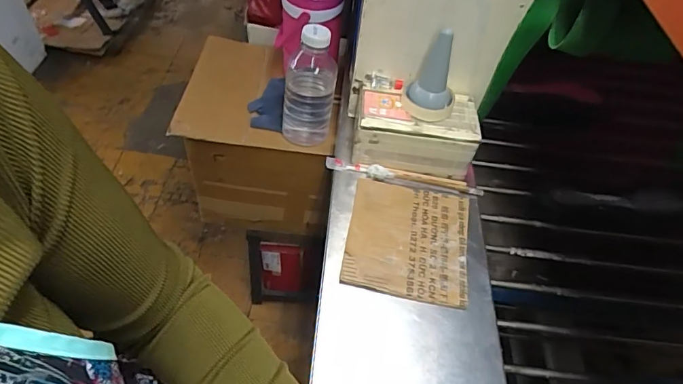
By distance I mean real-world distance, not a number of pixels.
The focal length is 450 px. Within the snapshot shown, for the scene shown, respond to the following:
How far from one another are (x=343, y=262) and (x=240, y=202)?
1.530 ft

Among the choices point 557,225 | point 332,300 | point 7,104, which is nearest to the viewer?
point 7,104

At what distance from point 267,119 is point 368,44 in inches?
11.72

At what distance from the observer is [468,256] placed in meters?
0.67

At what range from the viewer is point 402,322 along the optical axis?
1.937 ft

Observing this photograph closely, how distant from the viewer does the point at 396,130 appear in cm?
70.3

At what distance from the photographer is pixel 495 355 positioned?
576 mm

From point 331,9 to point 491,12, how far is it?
28.1 cm

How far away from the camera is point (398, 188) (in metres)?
0.73

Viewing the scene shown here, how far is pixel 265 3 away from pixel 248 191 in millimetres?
442

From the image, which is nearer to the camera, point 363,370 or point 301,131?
point 363,370

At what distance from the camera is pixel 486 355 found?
22.61 inches

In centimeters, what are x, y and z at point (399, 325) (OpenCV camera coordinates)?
(7.5, 17.3, 58.7)

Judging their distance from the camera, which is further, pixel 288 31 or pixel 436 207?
pixel 288 31

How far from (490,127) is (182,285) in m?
0.80

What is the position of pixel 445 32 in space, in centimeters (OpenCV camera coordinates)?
(14.5, -22.5, 63.8)

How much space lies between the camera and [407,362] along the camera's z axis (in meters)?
0.56

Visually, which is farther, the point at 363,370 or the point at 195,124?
the point at 195,124

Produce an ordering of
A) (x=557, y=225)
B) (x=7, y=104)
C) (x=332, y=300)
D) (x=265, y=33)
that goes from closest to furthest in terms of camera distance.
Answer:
(x=7, y=104)
(x=332, y=300)
(x=557, y=225)
(x=265, y=33)

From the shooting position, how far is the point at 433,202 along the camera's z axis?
72.2cm

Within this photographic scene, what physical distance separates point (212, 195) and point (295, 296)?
0.50 m

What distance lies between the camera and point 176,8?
2.51m

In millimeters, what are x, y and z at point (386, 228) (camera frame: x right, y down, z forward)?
(67, 54, 670)
